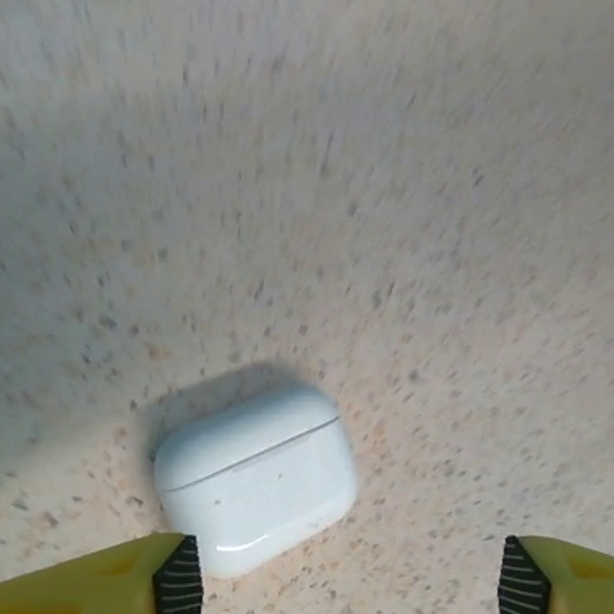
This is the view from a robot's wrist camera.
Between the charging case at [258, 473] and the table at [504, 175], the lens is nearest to the charging case.
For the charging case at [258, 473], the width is 2.2 in.
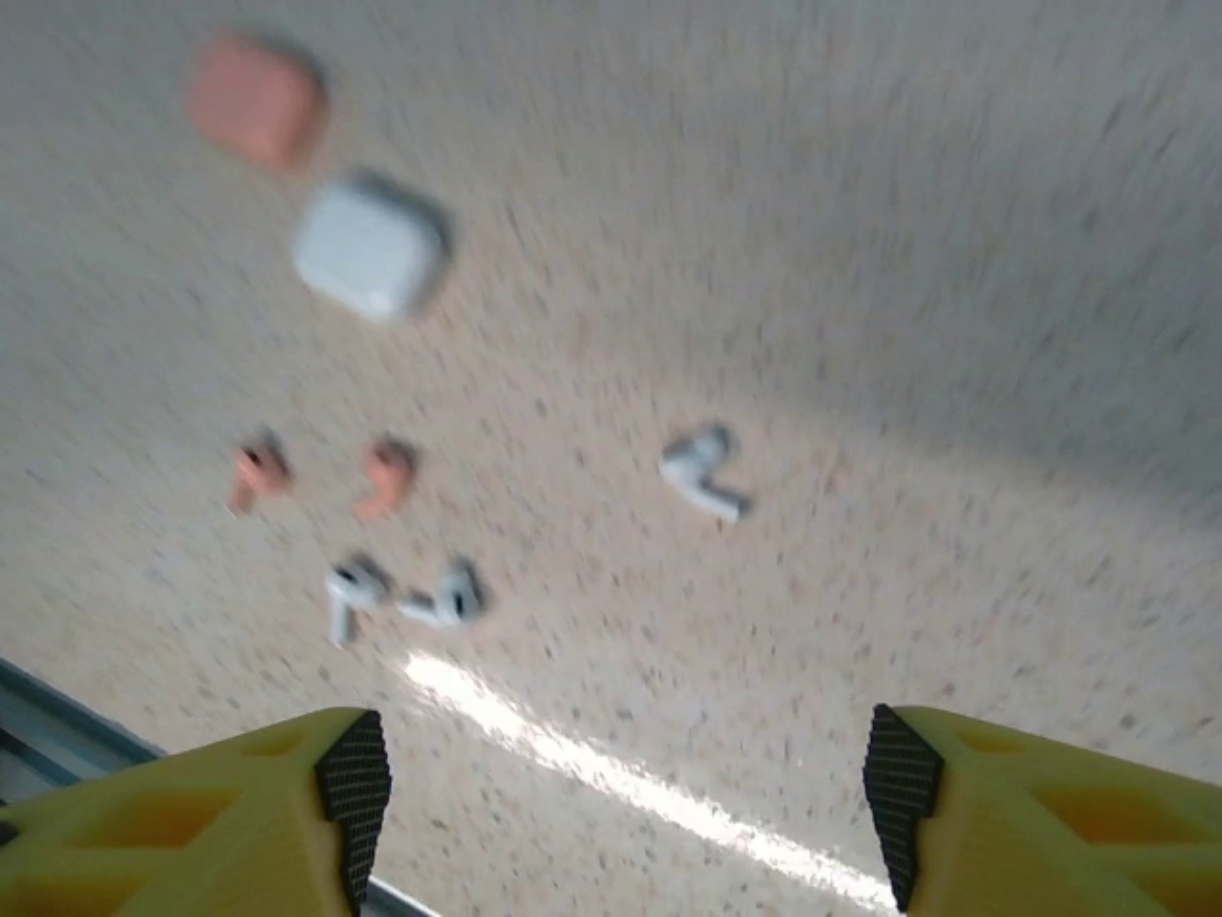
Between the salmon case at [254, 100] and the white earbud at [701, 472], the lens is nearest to the white earbud.
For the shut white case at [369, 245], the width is 2.3 in.
